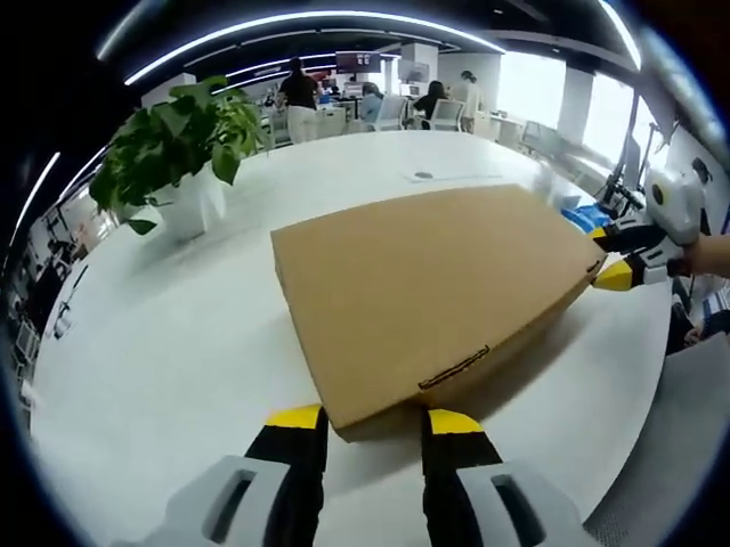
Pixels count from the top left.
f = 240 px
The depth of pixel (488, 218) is 18cm.
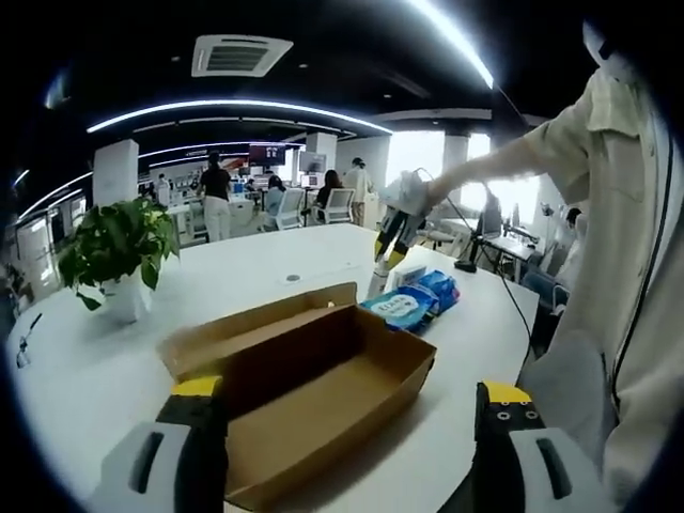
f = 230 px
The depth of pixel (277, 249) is 86cm.
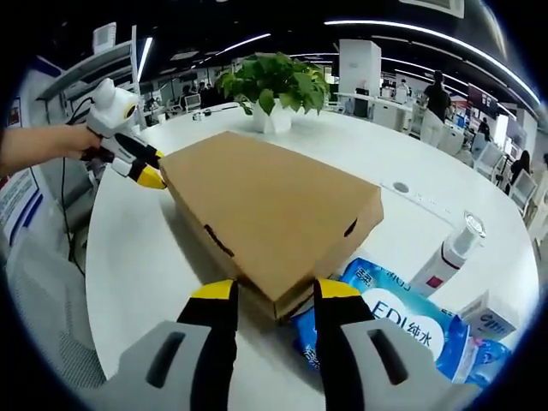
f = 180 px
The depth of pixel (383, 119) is 229cm.
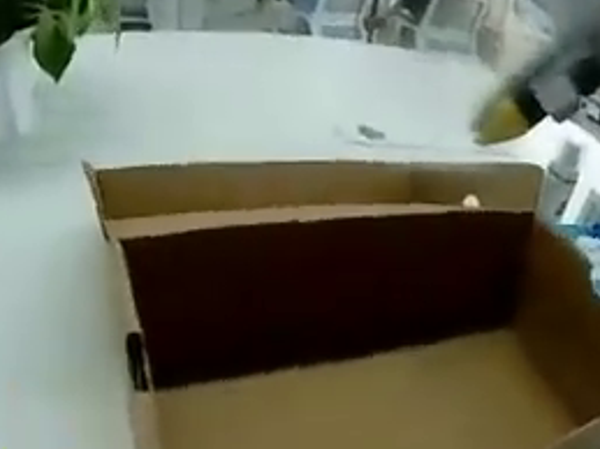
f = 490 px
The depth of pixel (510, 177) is 37cm.
